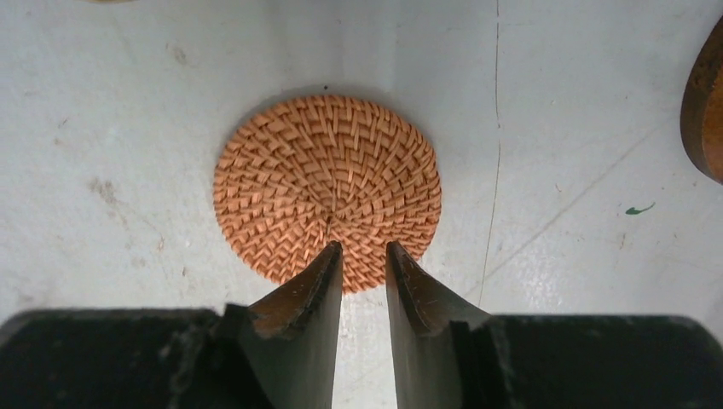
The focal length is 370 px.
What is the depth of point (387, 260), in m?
0.148
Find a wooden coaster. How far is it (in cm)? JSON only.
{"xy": [701, 111], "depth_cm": 13.6}
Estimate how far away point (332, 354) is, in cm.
12.3
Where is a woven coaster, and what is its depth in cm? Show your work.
Location: (327, 176)
Opposite edges: (215, 176), (440, 208)
Apparent size = √((440 - 215)² + (208 - 176)²) = 227 px
Physical size ≈ 9.4 cm
Depth = focal length × physical size / apparent size = 370 × 9.4 / 227 = 15.3 cm
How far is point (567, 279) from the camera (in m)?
0.192
